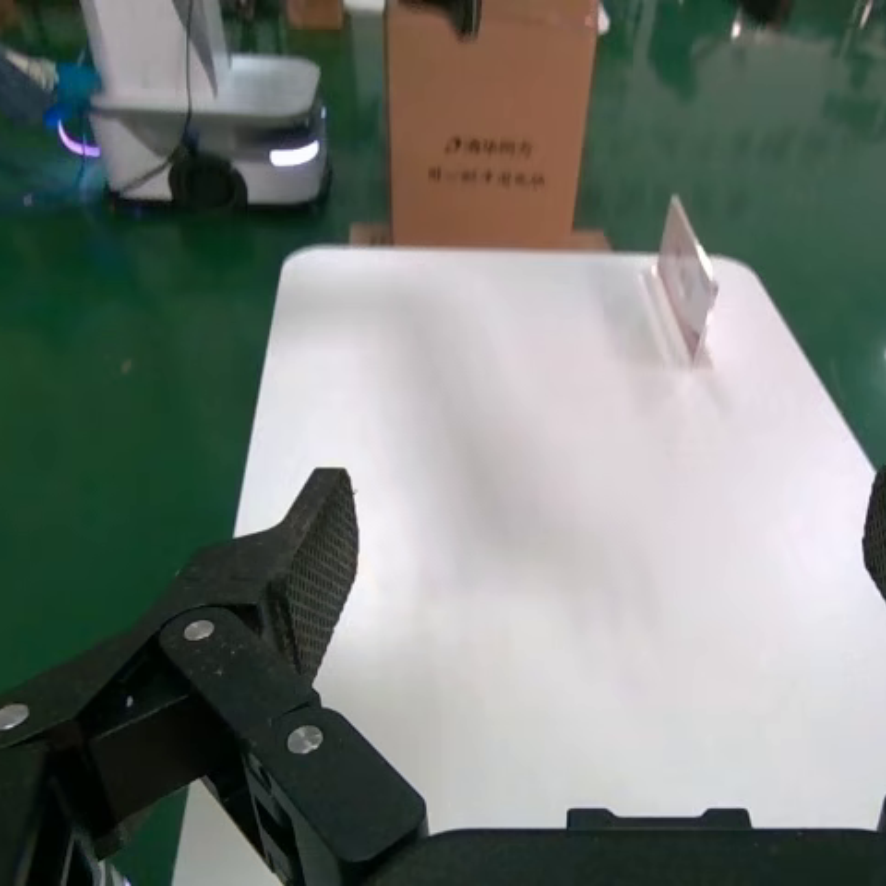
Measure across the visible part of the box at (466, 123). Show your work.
Actual size ~ 38.5 cm
Edge pixels: (388, 123), (584, 123)
Size in pixels = 584 - 388 = 196 px
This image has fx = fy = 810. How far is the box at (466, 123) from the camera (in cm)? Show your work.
Depth = focal length * actual size / size in pixels = 810 * 38.5 / 196 = 159.1 cm
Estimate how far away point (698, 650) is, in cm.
58.1
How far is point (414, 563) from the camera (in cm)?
63.2
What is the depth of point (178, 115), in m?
2.294
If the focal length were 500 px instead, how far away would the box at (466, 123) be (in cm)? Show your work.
Depth = focal length * actual size / size in pixels = 500 * 38.5 / 196 = 98.2 cm
